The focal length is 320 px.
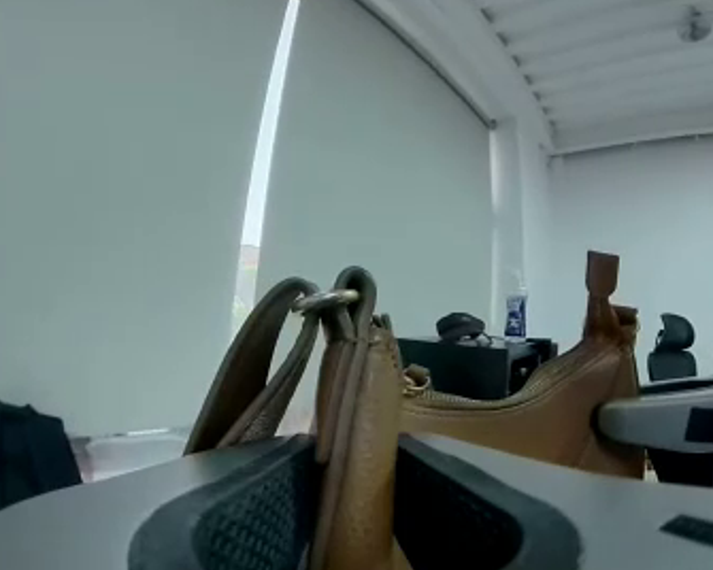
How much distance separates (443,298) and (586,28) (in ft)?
6.683

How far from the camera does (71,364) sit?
58.8cm

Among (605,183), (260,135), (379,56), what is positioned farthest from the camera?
(605,183)

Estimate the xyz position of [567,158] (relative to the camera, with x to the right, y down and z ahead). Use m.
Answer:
(2.169, -1.286, 2.824)

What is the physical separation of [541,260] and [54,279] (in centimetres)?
302.2

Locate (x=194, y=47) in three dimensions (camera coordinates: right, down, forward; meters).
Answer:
(-0.485, -0.714, 0.763)

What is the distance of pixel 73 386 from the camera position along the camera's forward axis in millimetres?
589

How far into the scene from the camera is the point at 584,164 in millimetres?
2726

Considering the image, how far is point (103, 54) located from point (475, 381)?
4.295ft

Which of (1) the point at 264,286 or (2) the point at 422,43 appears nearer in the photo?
(1) the point at 264,286

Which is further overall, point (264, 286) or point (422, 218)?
point (422, 218)

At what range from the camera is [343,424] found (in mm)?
90

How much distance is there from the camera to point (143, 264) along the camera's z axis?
71.4 centimetres

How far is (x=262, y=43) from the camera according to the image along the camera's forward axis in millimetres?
924

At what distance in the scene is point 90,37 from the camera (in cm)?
55.3

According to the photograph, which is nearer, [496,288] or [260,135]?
[260,135]

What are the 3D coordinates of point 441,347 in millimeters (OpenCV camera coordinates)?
(235, 174, 863)

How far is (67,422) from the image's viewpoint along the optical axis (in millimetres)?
572

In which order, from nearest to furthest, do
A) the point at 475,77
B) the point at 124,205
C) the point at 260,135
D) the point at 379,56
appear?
1. the point at 124,205
2. the point at 260,135
3. the point at 379,56
4. the point at 475,77

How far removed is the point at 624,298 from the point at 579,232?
748 millimetres

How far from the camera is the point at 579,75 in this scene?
6.353 feet

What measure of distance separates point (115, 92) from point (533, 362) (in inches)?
58.65

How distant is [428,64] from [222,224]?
5.400ft
